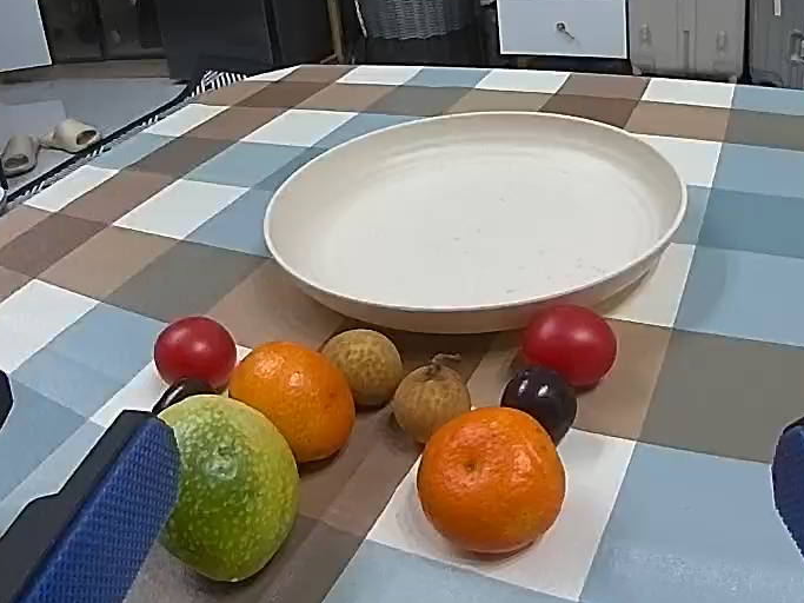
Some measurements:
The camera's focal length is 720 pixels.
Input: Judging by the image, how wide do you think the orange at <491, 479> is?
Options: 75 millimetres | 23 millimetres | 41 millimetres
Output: 41 millimetres
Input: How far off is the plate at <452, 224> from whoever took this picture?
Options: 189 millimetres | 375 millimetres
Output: 375 millimetres
